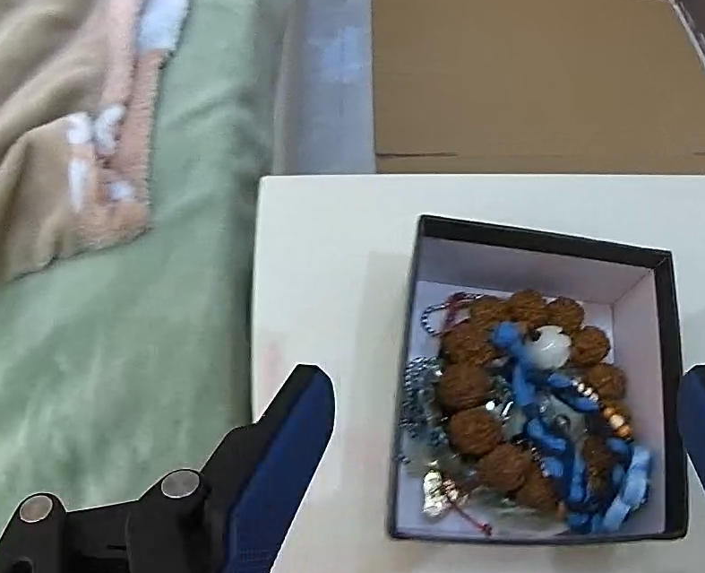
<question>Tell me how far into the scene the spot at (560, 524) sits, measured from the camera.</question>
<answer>About 20.1cm.</answer>
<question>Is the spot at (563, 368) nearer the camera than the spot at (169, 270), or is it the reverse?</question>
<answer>Should be the spot at (563, 368).</answer>
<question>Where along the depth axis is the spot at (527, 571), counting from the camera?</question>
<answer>I'd say 20.4cm.</answer>
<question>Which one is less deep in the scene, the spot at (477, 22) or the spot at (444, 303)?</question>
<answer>Going with the spot at (444, 303).</answer>
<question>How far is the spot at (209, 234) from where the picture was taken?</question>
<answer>27.8cm, roughly.</answer>
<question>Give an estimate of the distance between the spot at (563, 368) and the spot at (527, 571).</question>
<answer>Just about 9.1cm.</answer>
